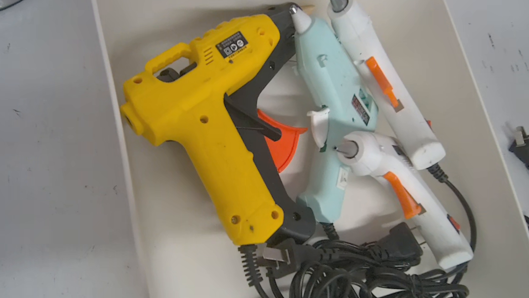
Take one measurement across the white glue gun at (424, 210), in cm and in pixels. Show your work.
True span ≈ 12.4 cm
Edge pixels: (351, 132), (470, 259)
Span in pixels = √((470 - 351)² + (259 - 132)²) = 174 px
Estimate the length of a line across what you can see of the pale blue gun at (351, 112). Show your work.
True span ≈ 5.3 cm
Edge pixels: (310, 114), (377, 112)
Span in pixels = √((377 - 310)² + (114 - 112)²) = 67 px
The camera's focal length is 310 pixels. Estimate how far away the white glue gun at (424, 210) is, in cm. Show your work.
Depth = focal length × true span / span in pixels = 310 × 12.4 / 174 = 22.1 cm
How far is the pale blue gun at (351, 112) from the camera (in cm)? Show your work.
Depth = focal length × true span / span in pixels = 310 × 5.3 / 67 = 24.5 cm
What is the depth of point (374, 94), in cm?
23.9
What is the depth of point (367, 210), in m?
0.263
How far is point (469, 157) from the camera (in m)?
0.244
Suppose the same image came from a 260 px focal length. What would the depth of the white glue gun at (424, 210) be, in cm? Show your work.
Depth = focal length × true span / span in pixels = 260 × 12.4 / 174 = 18.5 cm
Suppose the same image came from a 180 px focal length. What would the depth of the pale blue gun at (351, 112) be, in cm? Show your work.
Depth = focal length × true span / span in pixels = 180 × 5.3 / 67 = 14.2 cm
